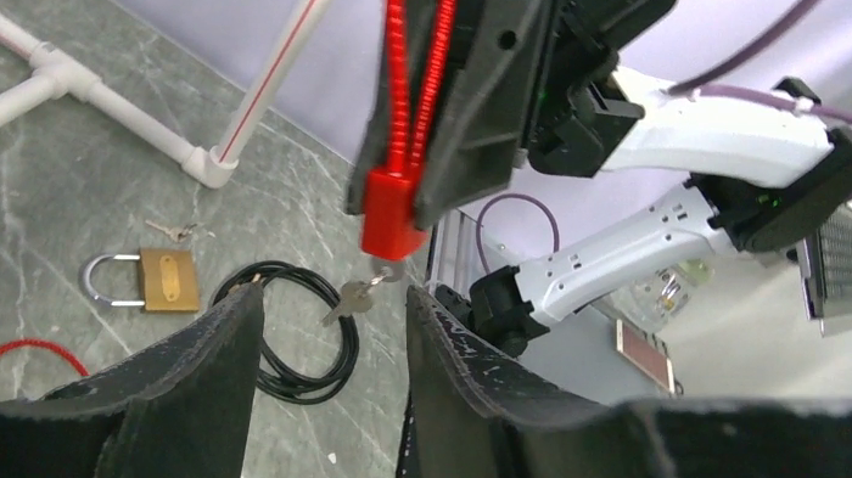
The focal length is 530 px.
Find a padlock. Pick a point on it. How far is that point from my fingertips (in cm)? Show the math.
Where the fingertips would meet: at (334, 295), depth: about 14.9 cm
Padlock: at (169, 291), depth: about 49.0 cm
Forward = object depth - fingertip depth = 49.0 - 14.9 = 34.1 cm
Right of the fingertips: about -16.8 cm
Down from the fingertips: about 3.7 cm
Straight-line distance = sqrt(forward^2 + right^2 + down^2) = sqrt(34.1^2 + (-16.8)^2 + 3.7^2) = 38.2 cm
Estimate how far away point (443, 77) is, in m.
0.206
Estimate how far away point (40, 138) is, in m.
0.526
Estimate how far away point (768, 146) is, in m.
0.385
